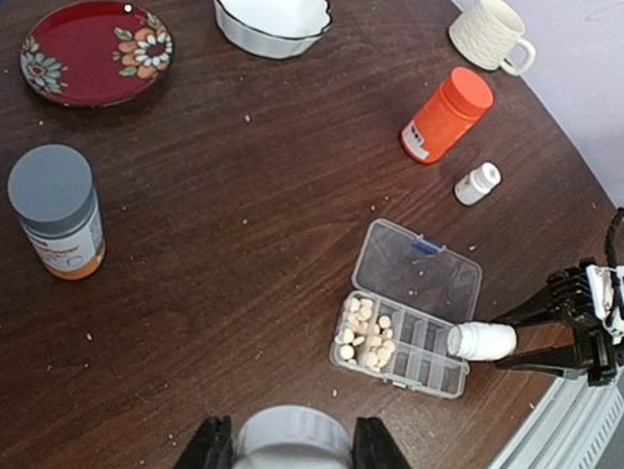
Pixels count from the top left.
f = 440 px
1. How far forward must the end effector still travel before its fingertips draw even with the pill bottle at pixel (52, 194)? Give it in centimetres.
14
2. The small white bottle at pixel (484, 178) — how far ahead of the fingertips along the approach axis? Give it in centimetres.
35
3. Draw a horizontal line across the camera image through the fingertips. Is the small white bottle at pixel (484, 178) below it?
no
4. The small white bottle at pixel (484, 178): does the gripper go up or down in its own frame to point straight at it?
down
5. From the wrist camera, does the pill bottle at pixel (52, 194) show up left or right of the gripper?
left
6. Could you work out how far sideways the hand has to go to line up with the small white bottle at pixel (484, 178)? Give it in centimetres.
right: 20
